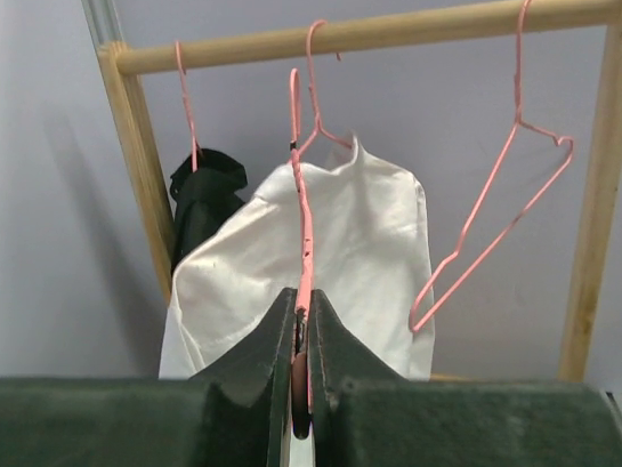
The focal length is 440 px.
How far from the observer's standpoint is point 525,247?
0.644 metres

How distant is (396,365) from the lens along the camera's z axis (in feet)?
1.702

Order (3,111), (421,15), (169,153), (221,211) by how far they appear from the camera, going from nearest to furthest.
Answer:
(421,15)
(221,211)
(3,111)
(169,153)

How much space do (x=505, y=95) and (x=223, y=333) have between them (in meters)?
0.462

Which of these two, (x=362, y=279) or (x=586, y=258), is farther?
(x=362, y=279)

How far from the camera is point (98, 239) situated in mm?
677

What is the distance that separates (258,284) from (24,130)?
1.295ft

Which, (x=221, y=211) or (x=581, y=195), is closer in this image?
(x=221, y=211)

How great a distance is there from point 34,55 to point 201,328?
1.511 feet

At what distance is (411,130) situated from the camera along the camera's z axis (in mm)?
620

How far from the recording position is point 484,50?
21.79 inches

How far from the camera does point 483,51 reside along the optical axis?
1.819 feet

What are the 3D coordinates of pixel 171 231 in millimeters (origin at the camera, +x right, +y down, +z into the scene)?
(-193, -3, 614)

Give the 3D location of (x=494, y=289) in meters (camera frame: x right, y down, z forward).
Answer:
(0.286, 0.087, 0.685)

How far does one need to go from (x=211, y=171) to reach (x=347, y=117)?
253mm

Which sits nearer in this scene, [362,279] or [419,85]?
[362,279]

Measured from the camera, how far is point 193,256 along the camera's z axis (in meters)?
0.343

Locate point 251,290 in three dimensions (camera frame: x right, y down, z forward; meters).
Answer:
(-0.051, 0.049, 0.381)

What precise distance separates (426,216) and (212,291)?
0.366 m

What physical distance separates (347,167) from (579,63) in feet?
1.101

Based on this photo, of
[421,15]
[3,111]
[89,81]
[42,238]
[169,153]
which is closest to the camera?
[421,15]

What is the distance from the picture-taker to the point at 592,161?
0.415 metres

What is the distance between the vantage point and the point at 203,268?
1.127 feet
